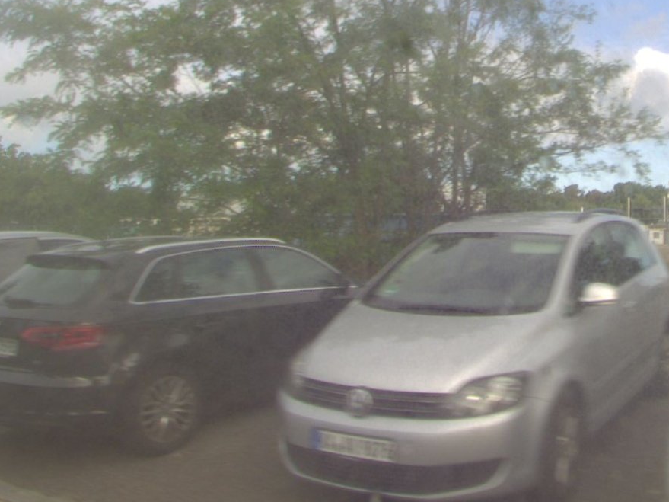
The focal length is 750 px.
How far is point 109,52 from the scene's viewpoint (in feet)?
39.7

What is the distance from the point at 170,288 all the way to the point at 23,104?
579 centimetres

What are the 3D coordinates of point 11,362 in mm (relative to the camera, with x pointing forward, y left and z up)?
(5439, 2048, -690)

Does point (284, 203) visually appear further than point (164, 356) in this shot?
Yes

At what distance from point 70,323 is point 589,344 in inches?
128

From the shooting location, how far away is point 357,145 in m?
13.9

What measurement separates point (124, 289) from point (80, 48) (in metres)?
7.08

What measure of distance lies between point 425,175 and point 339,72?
23.7 ft

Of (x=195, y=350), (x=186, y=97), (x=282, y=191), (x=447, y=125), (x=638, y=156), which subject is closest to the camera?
(x=195, y=350)

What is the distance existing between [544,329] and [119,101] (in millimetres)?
8328

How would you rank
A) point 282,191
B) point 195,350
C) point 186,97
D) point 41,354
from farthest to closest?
point 186,97 → point 282,191 → point 195,350 → point 41,354

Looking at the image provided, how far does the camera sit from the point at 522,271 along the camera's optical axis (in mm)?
6810

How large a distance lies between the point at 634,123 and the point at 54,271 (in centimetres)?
1424

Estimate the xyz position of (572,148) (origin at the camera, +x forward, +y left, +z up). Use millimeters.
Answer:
(16614, -5507, 2279)

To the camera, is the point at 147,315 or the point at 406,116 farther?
the point at 406,116

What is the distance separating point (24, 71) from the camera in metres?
11.5

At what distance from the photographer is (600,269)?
6.39 metres

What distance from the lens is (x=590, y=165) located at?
1421cm

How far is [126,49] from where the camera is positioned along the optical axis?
39.5 ft

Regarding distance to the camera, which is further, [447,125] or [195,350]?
[447,125]

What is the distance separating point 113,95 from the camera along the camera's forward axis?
35.2ft

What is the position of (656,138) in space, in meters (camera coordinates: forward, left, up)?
(13.69, -6.27, 2.13)

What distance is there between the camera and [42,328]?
5324 millimetres
